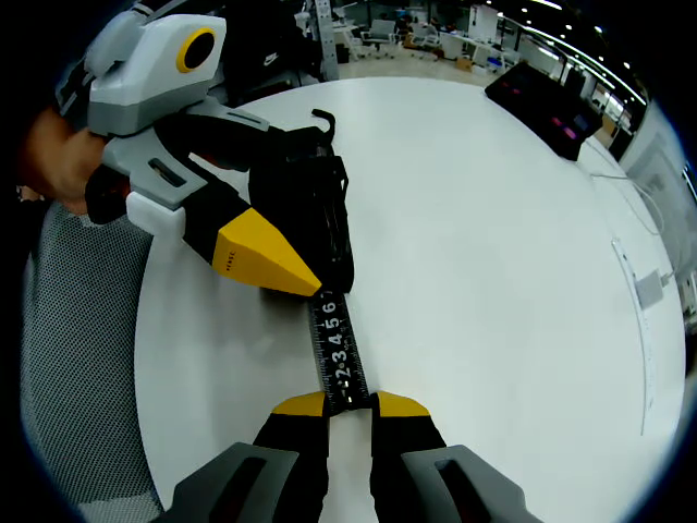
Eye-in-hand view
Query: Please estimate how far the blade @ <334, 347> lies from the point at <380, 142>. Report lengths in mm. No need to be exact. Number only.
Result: 209
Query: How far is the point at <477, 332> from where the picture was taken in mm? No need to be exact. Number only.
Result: 134
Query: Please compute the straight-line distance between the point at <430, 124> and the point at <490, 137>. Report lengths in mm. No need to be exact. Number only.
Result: 86
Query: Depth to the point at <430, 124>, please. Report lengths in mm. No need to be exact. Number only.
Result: 231
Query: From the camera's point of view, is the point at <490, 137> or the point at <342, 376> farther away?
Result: point at <490, 137>
